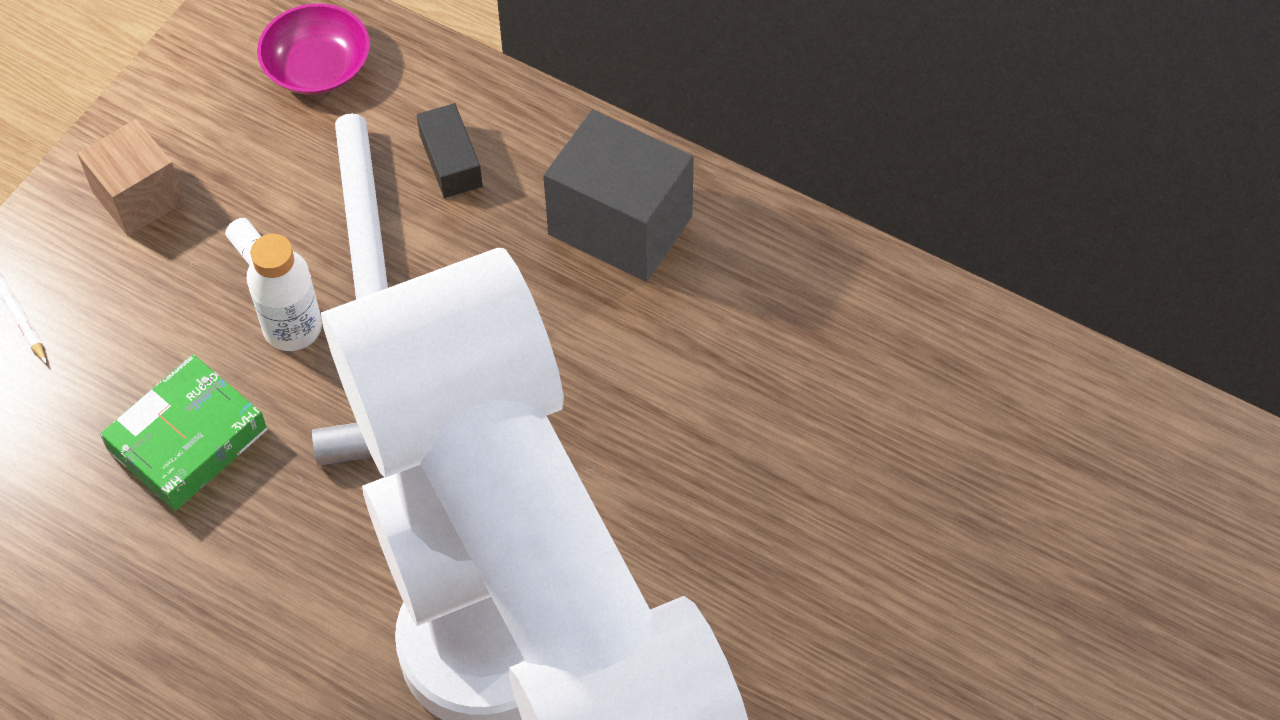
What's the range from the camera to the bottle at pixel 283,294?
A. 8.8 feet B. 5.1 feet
B
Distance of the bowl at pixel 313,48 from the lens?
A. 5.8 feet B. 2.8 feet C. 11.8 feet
A
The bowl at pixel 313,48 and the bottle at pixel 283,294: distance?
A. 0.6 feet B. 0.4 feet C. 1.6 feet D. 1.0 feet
D
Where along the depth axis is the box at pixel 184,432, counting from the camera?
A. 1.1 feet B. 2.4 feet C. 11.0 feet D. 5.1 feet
D
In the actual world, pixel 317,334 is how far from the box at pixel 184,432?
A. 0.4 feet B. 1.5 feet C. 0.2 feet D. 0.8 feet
A
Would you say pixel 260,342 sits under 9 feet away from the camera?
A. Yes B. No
A
